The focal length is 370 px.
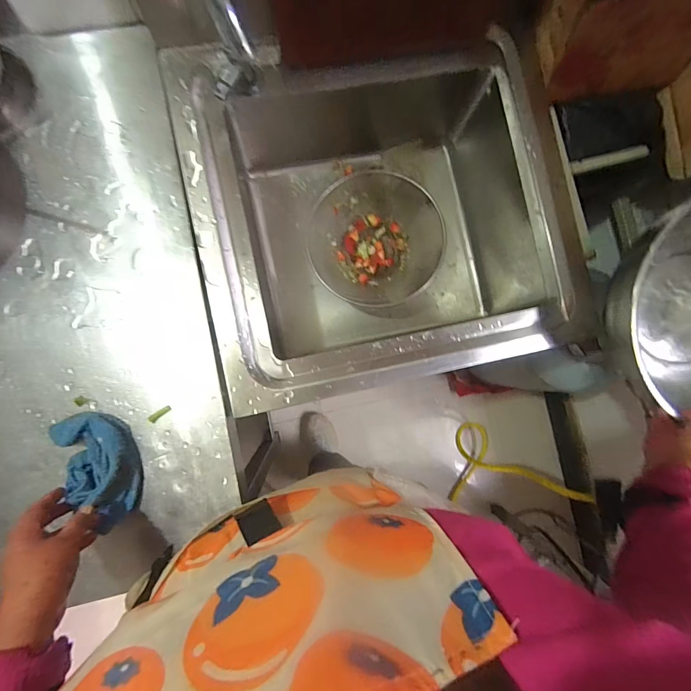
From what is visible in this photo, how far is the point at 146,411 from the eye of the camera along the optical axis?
0.530m

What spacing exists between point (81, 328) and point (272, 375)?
273 millimetres

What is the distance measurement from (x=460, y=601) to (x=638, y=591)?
332 millimetres

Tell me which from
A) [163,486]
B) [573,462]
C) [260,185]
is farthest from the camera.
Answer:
[573,462]

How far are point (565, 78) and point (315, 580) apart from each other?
764mm

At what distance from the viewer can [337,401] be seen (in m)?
1.368

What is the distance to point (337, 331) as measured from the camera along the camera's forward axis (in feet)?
2.583

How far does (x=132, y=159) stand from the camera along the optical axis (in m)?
0.542

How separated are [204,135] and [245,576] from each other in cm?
57.9

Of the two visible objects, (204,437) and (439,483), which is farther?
(439,483)

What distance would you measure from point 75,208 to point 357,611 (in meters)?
0.609

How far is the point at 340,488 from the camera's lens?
37.7cm

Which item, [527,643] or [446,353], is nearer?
[527,643]

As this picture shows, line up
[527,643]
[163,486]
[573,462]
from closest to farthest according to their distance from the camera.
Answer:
[527,643] → [163,486] → [573,462]

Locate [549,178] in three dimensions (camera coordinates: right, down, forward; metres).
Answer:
(0.324, -0.264, 0.593)

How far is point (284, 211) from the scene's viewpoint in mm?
785

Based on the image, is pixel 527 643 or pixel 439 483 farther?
pixel 439 483

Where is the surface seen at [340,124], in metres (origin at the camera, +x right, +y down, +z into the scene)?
(-0.011, -0.471, 0.798)

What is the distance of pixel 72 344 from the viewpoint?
52.5 centimetres

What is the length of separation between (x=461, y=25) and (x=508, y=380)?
2.791ft

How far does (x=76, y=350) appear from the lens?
1.722 feet

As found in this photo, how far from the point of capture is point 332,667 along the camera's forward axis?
165 mm

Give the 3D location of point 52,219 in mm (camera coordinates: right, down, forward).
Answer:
(-409, -175, 522)
